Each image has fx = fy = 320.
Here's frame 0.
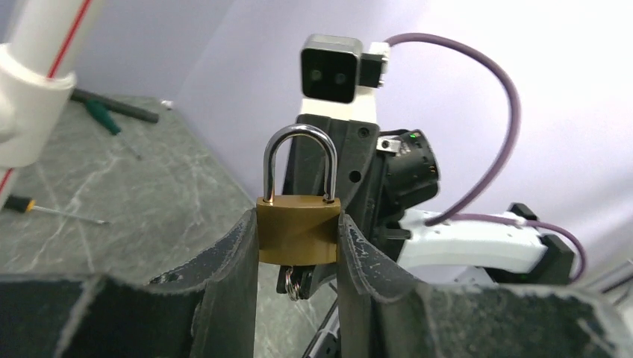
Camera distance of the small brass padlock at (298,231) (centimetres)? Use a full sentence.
Seen from the camera, the small brass padlock at (298,231) lies at a depth of 13.9 cm.
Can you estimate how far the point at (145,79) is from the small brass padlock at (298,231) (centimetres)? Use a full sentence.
The segment joining the small brass padlock at (298,231) and the point at (145,79) has a length of 82.2 cm.
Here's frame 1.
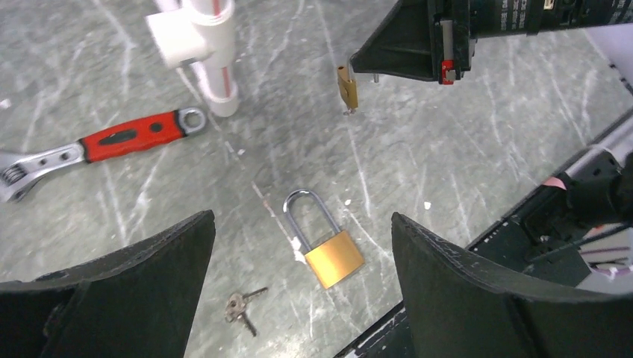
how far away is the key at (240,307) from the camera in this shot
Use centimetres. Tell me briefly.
The depth of the key at (240,307) is 34.7 cm.
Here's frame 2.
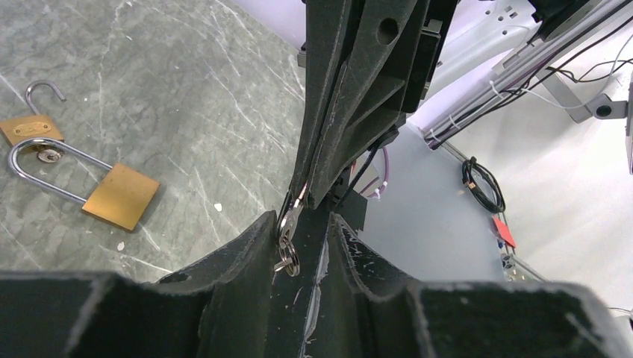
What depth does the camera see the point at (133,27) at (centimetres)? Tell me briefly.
The point at (133,27) is at a depth of 43.8 cm.
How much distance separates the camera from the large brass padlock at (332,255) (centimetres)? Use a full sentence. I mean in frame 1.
The large brass padlock at (332,255) appears at a camera distance of 36.4 cm.
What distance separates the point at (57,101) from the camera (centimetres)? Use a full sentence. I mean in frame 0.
Seen from the camera, the point at (57,101) lies at a depth of 17.3 cm.
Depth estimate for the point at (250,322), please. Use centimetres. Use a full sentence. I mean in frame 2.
Judging by eye, the point at (250,322) is 8.3 cm from the camera.
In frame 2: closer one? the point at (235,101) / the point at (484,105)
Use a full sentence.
Of the point at (235,101) and the point at (484,105), the one in front from the camera's view is the point at (235,101).
